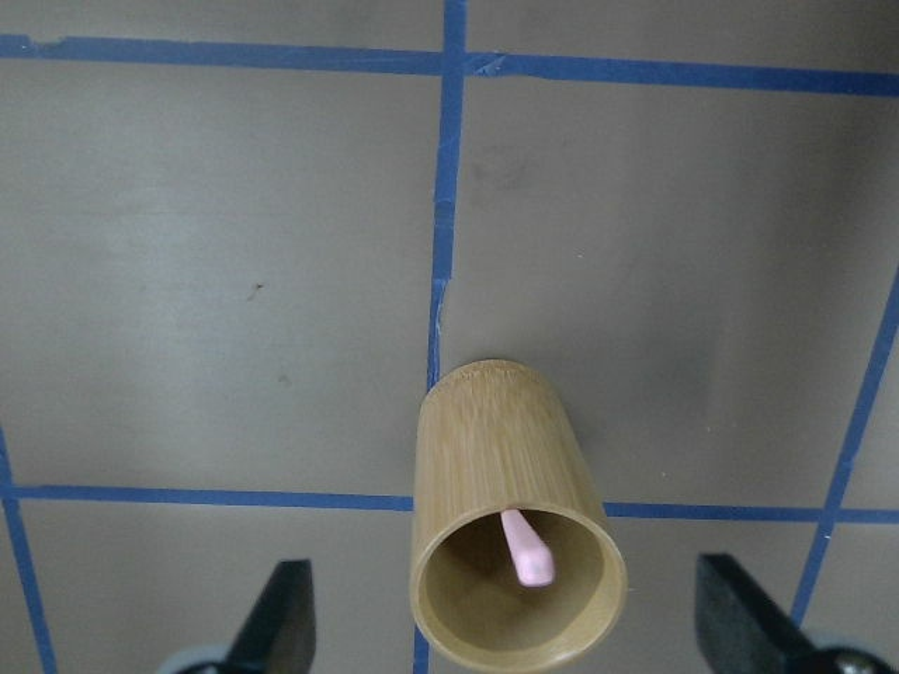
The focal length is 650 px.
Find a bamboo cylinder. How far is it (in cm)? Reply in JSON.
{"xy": [497, 450], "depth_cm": 26.4}
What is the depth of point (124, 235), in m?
0.322
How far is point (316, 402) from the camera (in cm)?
35.7
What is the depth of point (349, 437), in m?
0.365
